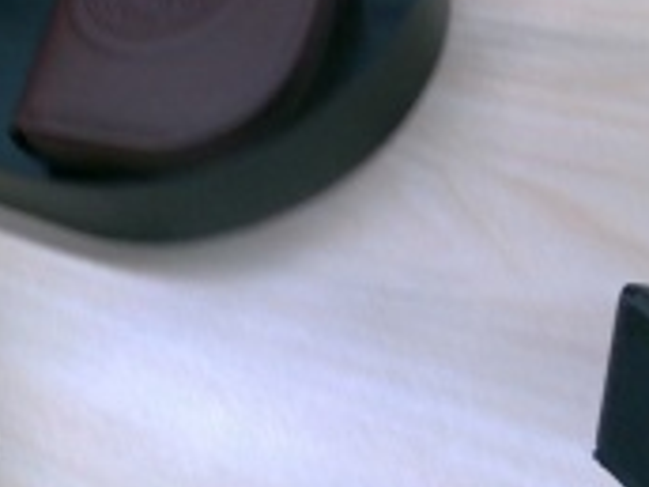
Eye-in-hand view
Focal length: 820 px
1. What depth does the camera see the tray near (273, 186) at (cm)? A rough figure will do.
about 21 cm
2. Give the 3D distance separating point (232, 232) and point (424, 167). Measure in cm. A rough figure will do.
about 5 cm
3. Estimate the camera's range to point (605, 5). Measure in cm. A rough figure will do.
about 23 cm
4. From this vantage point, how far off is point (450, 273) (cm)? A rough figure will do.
about 20 cm
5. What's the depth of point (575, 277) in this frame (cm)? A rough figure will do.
about 19 cm
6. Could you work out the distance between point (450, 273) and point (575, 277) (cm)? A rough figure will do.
about 3 cm
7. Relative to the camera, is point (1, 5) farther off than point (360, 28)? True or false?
true
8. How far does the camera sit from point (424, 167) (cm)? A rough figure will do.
about 22 cm
